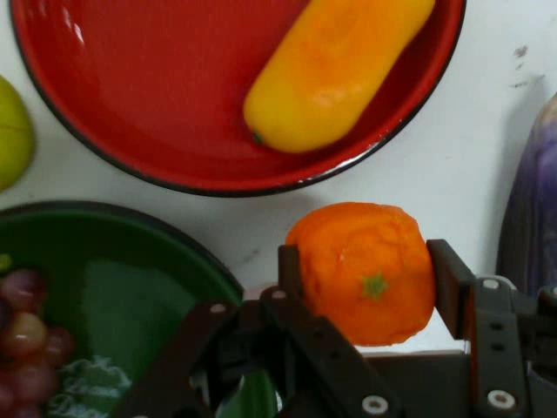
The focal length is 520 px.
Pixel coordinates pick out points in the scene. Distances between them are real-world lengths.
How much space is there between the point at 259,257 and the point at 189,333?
162 mm

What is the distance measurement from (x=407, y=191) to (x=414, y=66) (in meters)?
0.07

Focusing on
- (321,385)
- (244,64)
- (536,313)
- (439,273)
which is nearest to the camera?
(321,385)

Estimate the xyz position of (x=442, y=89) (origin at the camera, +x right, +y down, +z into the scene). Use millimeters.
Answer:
(93, -68, 302)

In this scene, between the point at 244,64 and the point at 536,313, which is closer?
the point at 536,313

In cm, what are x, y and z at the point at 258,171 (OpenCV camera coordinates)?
(-1.1, -2.0, 28.0)

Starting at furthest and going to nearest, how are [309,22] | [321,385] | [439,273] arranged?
[309,22]
[439,273]
[321,385]

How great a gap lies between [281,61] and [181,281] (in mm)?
123

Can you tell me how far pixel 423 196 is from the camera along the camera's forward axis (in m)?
0.29

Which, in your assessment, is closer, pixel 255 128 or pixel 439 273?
pixel 439 273

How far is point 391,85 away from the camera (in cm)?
28.6

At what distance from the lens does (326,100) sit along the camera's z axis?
0.25 meters

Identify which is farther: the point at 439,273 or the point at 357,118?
the point at 357,118

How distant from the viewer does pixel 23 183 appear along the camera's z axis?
0.29m

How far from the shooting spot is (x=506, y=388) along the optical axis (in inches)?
3.78

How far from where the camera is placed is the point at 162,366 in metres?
0.11

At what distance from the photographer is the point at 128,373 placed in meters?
0.28

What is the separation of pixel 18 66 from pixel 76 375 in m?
0.17

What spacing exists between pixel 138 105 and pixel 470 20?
195 millimetres

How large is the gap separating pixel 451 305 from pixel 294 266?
1.97 inches

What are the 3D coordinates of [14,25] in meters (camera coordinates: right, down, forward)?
(-0.130, -0.090, 0.260)

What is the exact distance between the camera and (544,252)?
26.5cm

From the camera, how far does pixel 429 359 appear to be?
11.6 cm
